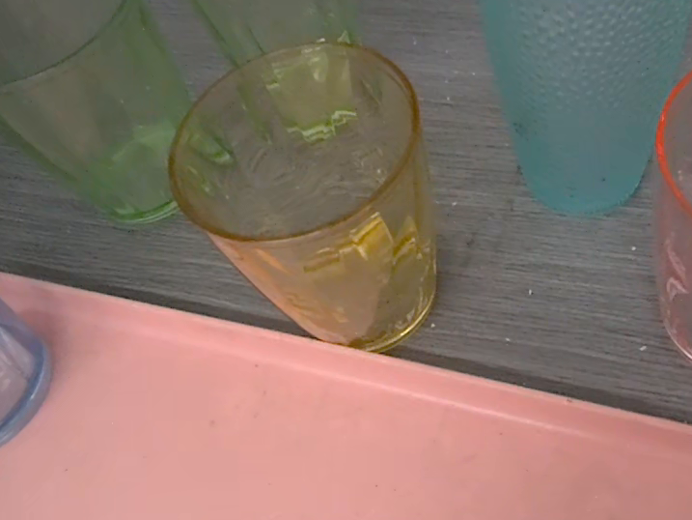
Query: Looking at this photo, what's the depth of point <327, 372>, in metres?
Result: 0.276
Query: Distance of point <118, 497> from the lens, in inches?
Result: 10.9
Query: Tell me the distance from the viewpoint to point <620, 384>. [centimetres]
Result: 23.5
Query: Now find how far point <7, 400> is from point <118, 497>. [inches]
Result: 2.4
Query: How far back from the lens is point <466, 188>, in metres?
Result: 0.313
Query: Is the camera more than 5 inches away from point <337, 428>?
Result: Yes
